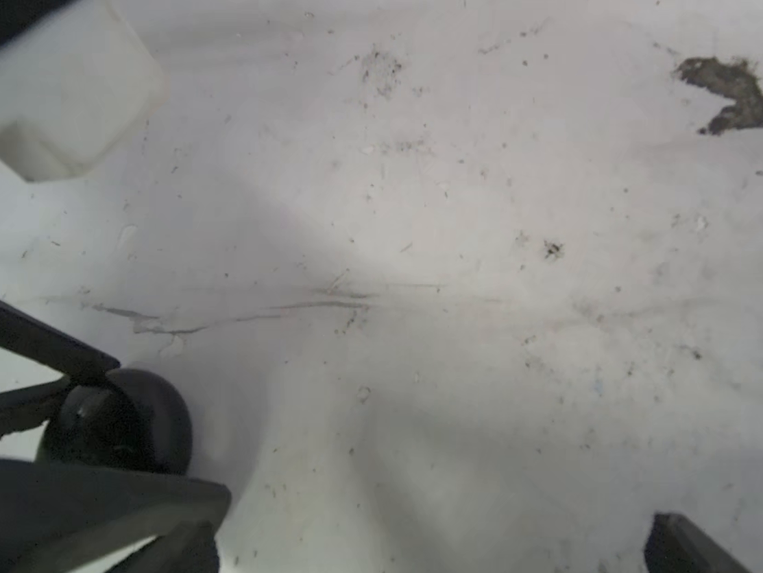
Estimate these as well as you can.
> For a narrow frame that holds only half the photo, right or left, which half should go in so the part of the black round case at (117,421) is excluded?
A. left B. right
B
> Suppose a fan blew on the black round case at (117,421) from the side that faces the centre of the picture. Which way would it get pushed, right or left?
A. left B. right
A
